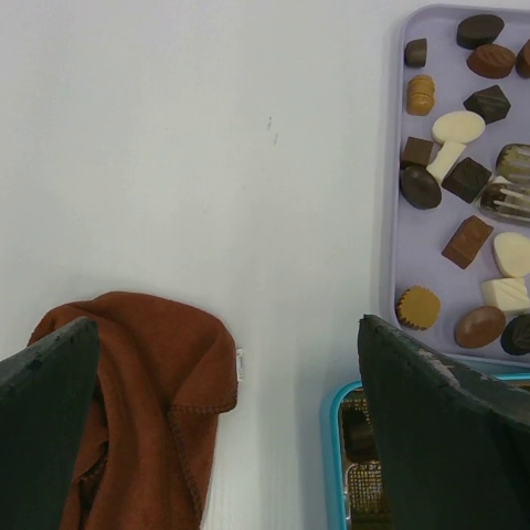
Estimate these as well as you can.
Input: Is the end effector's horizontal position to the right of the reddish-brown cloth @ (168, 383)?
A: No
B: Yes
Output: B: Yes
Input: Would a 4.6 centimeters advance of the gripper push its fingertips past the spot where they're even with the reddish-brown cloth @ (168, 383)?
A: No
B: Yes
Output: A: No
